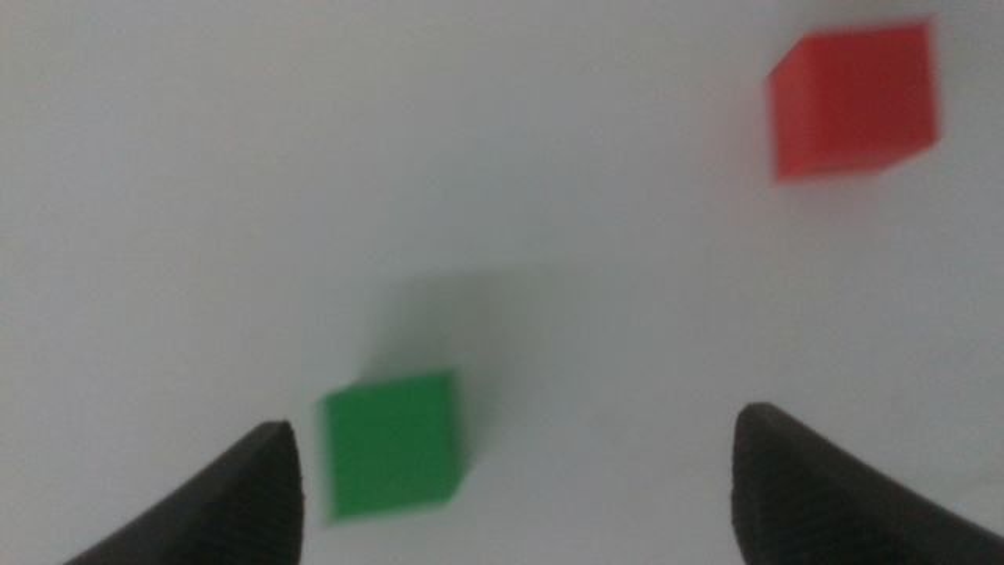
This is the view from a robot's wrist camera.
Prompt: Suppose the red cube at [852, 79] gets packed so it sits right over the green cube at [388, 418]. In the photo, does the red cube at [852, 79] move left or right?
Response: left

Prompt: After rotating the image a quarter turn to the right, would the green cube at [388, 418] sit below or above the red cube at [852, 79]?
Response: above

